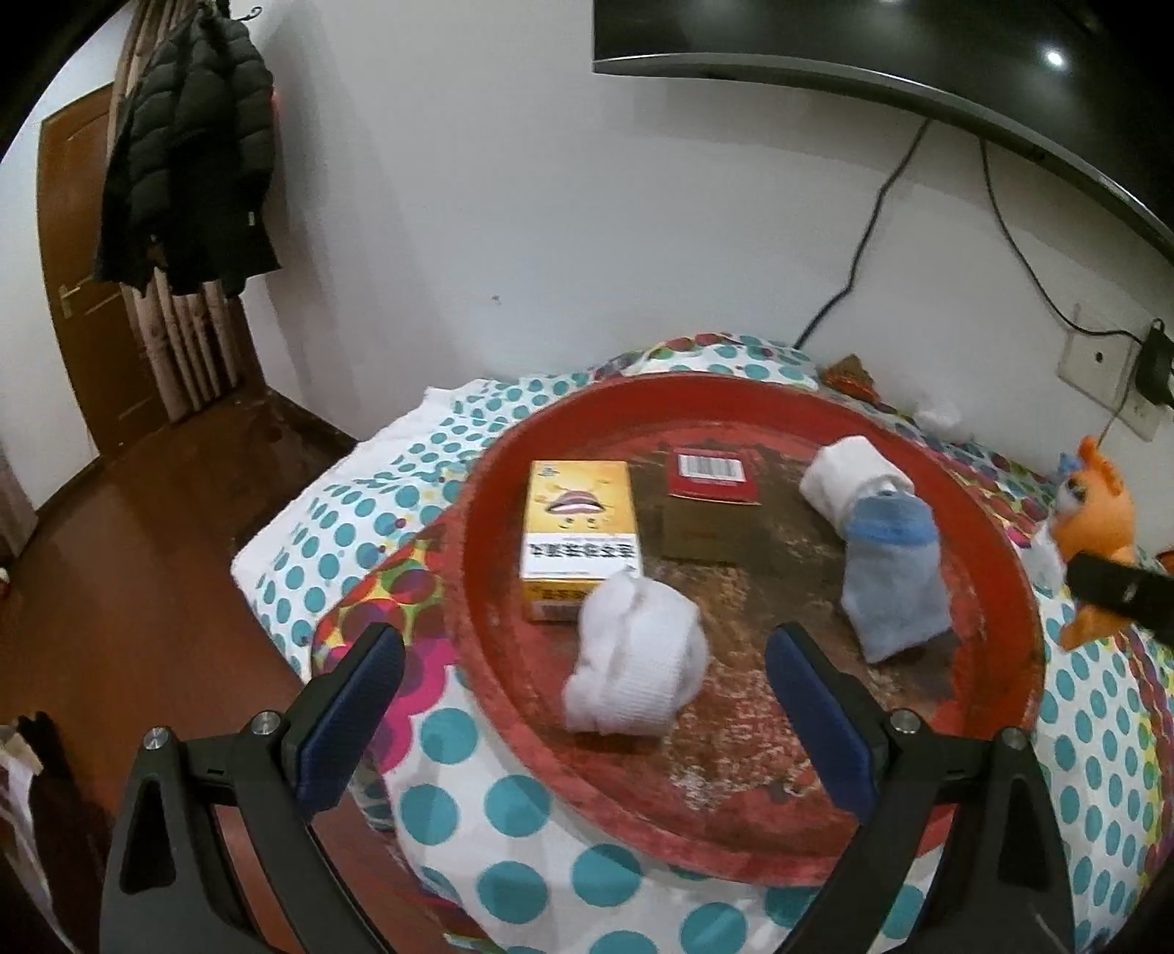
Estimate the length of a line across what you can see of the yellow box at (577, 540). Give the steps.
Real size ≈ 5.1 cm
Edge pixels: (522, 540), (638, 540)
Apparent size = 638 − 522 = 116 px
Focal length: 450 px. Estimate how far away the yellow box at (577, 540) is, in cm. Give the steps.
Distance from the camera = focal length × real size / apparent size = 450 × 5.1 / 116 = 19.8 cm
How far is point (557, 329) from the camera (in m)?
0.61
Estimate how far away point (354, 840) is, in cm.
56.7
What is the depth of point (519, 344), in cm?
67.2
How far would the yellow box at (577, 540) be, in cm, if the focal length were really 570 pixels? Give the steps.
Distance from the camera = focal length × real size / apparent size = 570 × 5.1 / 116 = 25.1 cm
